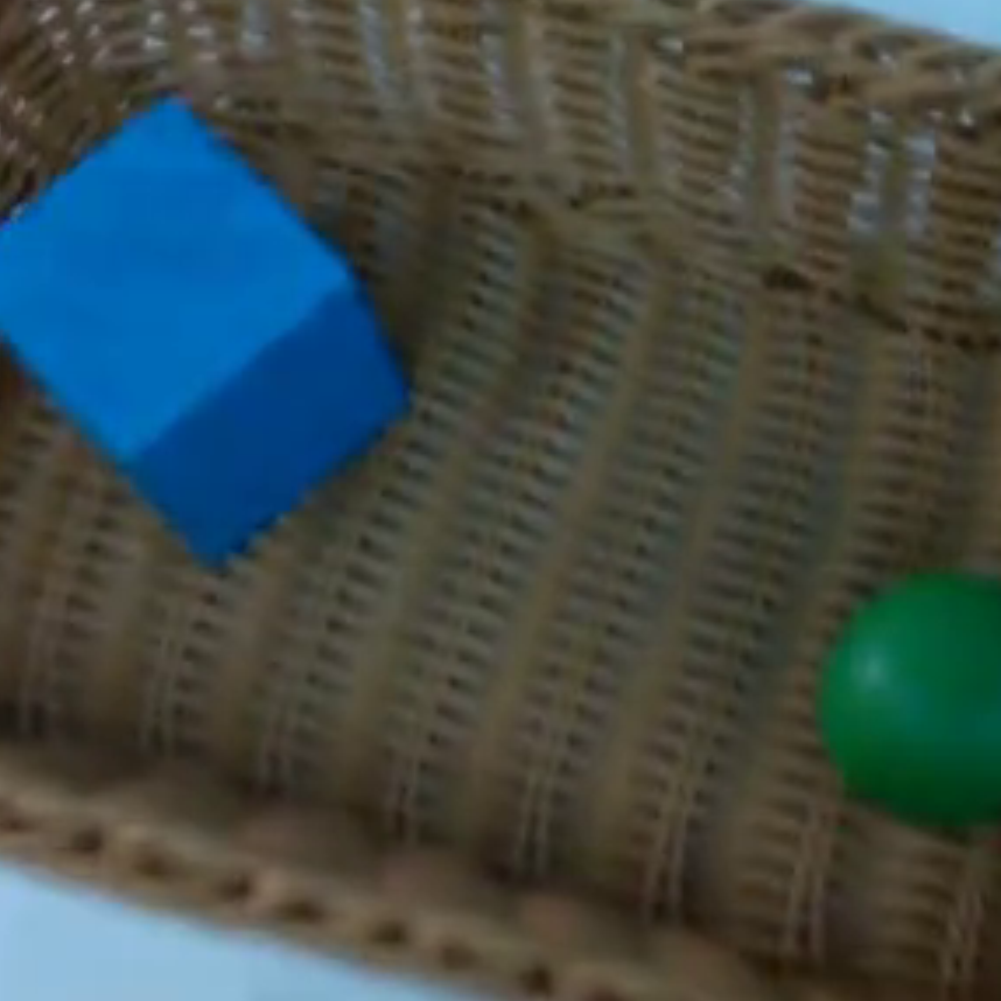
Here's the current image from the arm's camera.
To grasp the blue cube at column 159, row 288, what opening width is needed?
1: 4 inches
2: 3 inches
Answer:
2
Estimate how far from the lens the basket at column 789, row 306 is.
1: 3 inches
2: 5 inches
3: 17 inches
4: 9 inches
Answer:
3
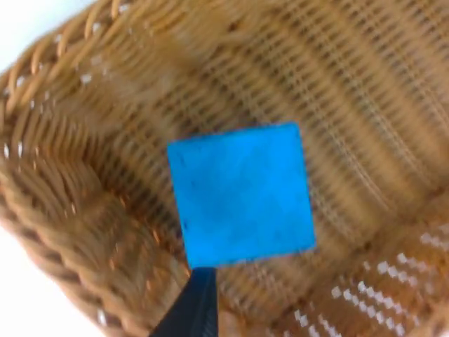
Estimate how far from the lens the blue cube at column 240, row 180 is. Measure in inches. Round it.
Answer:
6 inches
